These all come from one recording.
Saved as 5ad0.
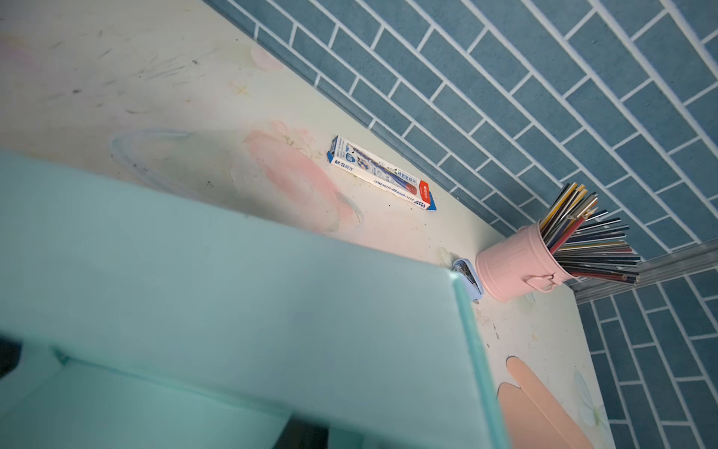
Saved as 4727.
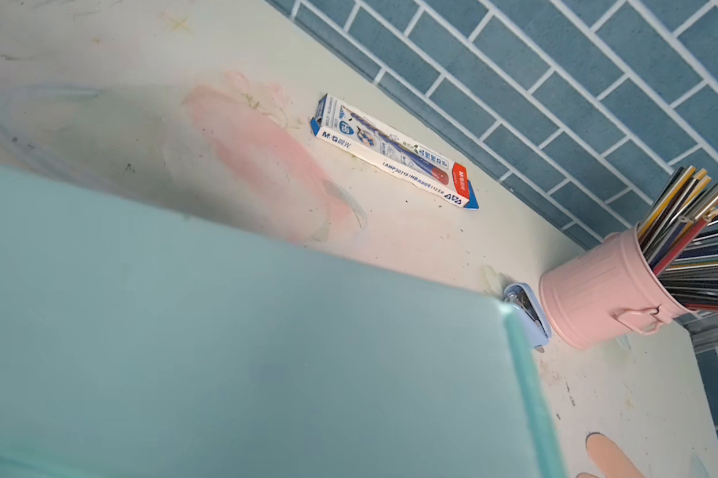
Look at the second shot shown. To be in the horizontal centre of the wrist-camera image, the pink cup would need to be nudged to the left.
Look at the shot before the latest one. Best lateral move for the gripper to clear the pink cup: left.
